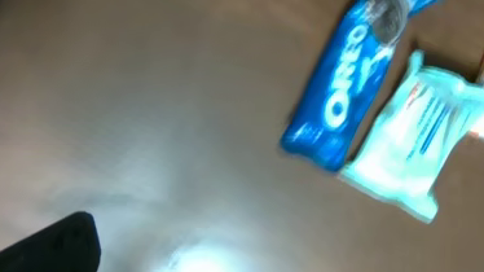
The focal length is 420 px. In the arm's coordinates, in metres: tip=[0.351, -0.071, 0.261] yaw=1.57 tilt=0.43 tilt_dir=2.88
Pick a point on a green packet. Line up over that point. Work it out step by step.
Green packet: pixel (435, 108)
Going straight down, the gripper lands at: (257, 115)
Offset right in the picture ≈ 0.140 m
Offset up in the picture ≈ 0.010 m
Picture right, in the arm's axes = (cos(yaw), sin(yaw)) = (cos(1.57), sin(1.57)) = (0.001, 1.000)
Picture up, in the arm's axes = (-sin(yaw), cos(yaw)) = (-1.000, 0.001)
Move = offset right × picture right + offset up × picture up = 0.140 × (0.001, 1.000) + 0.010 × (-1.000, 0.001) = (-0.010, 0.140) m
Goal = tip + move = (0.351, -0.071) + (-0.010, 0.140) = (0.341, 0.069) m
Distance to move = √((-0.010)² + 0.140²) = 0.140 m
Lined up before the move (within 0.02 m)? 0.140 ≥ 0.02, so no
